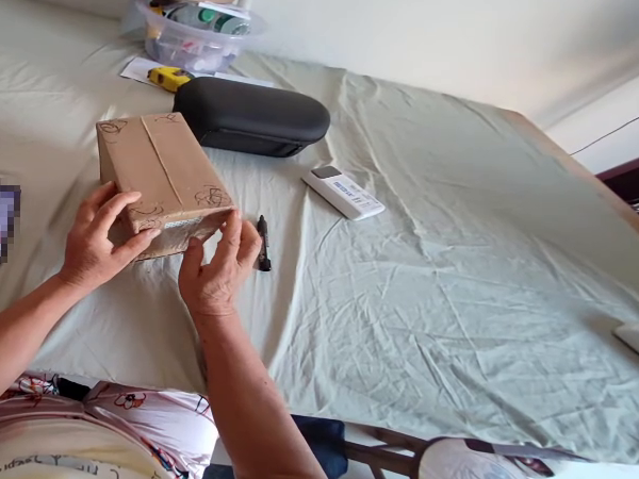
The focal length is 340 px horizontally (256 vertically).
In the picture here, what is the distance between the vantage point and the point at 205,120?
58.2 cm

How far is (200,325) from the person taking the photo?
367 millimetres

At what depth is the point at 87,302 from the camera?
1.103ft

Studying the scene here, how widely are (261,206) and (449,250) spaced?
0.358m

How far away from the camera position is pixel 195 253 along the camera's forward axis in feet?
1.201

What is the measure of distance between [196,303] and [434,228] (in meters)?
0.578

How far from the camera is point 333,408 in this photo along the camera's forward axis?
18.22 inches

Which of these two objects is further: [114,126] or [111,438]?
[114,126]

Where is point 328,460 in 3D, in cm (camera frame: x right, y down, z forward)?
(2.2, 63.7, 85.6)

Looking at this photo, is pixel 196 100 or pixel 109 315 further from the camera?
pixel 196 100

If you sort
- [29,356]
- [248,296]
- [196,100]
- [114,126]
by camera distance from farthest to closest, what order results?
1. [196,100]
2. [248,296]
3. [114,126]
4. [29,356]

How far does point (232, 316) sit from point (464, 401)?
0.356 metres

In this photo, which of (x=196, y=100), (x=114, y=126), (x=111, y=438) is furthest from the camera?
(x=196, y=100)

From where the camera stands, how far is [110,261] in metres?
0.301

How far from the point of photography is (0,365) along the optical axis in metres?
0.215

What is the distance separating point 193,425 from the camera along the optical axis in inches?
16.47

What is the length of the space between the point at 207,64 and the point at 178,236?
2.232 feet

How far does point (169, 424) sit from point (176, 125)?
0.501 m

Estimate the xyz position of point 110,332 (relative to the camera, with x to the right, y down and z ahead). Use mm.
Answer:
(-211, 145, 335)

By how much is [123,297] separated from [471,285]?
0.591 meters

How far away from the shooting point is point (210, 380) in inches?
14.17

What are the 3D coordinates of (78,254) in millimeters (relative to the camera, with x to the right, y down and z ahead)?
(-216, 21, 282)
